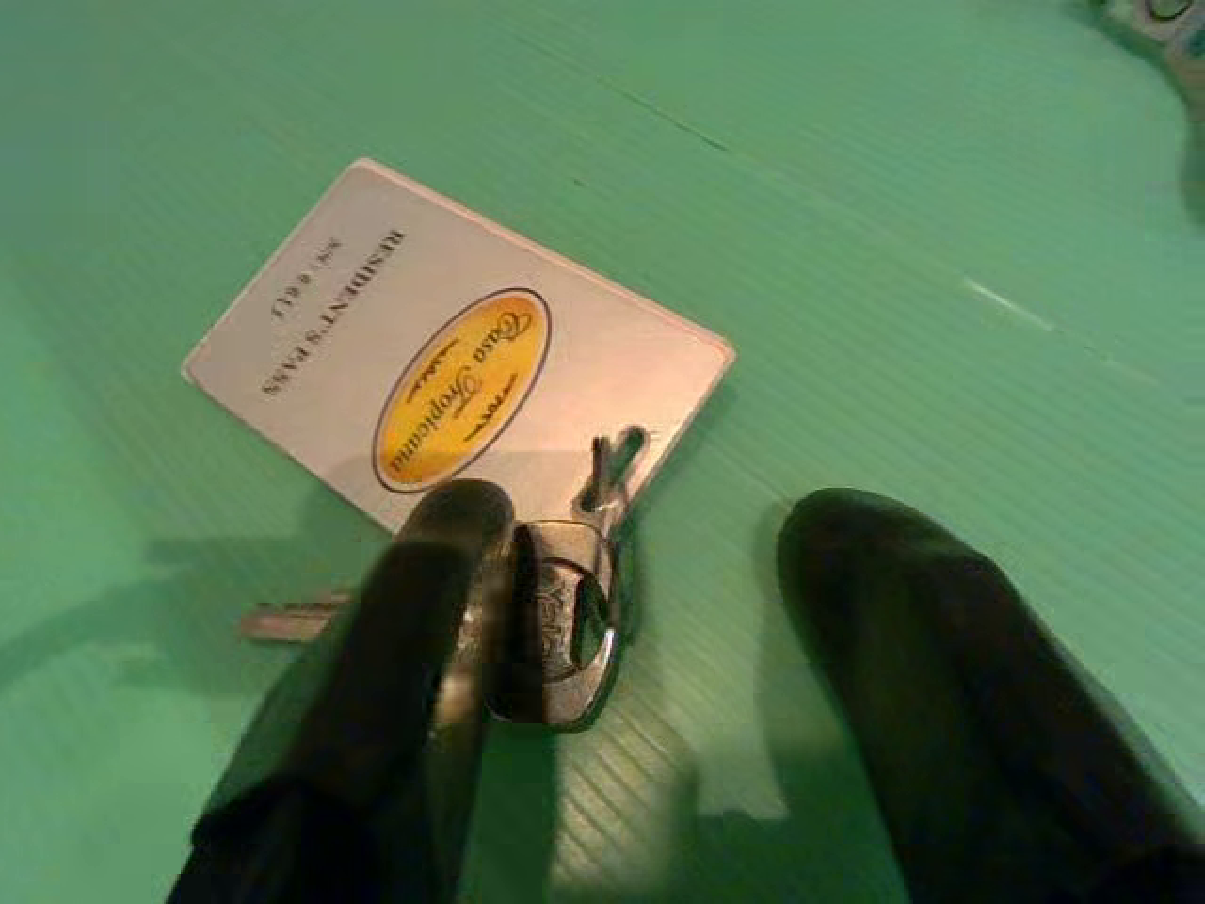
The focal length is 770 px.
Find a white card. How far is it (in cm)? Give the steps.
Position in the image: (411, 347)
Edges: (356, 505), (541, 246)
Size in pixels = √((541 - 356)² + (505 - 246)²) = 318 px
True size ≈ 5.5 cm
Depth = focal length × true size / size in pixels = 770 × 5.5 / 318 = 13.3 cm
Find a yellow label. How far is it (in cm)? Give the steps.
Position in the image: (454, 400)
Edges: (379, 473), (545, 307)
Size in pixels = √((545 - 379)² + (473 - 307)²) = 235 px
True size ≈ 3.9 cm
Depth = focal length × true size / size in pixels = 770 × 3.9 / 235 = 12.8 cm
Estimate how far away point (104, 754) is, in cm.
11.6
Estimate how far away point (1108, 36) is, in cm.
15.7
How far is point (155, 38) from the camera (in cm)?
20.5
